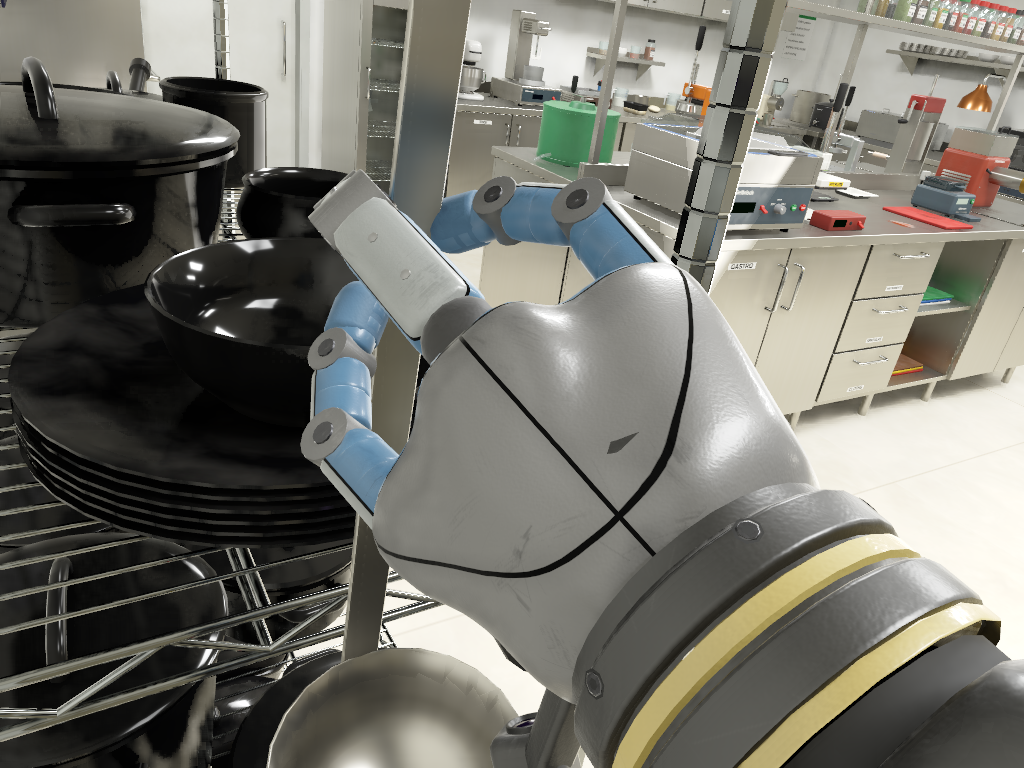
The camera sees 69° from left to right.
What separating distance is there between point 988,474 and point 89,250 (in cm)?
346.9

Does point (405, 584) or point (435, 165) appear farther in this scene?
point (405, 584)

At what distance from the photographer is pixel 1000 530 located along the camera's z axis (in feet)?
8.934

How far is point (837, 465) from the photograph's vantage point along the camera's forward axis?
2994mm

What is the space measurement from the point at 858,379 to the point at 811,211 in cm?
78.1

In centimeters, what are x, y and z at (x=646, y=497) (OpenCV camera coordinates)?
(1.9, 1.6, 10.6)

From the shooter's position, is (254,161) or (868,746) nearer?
(868,746)

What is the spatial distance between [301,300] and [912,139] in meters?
4.468

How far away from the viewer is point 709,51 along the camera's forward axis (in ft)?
20.175

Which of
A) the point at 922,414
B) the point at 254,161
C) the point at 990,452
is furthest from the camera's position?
the point at 922,414

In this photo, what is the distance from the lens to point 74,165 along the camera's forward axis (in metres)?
0.514

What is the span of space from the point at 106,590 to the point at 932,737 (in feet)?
2.288

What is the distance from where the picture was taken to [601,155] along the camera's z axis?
10.247ft

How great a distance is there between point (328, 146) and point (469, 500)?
5061 mm

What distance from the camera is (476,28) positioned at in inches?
200.61

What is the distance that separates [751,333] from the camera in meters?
2.661

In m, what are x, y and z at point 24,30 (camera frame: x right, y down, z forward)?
(-2.004, -1.453, 3.044)

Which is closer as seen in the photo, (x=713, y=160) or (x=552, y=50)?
(x=713, y=160)

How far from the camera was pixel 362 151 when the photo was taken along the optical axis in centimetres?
437.0

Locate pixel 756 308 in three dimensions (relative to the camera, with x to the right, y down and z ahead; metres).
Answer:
(0.862, -0.266, 2.611)

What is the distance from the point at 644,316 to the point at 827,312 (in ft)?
9.748

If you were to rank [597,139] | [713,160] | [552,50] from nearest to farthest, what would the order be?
1. [713,160]
2. [597,139]
3. [552,50]

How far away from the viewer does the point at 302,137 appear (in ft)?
15.876
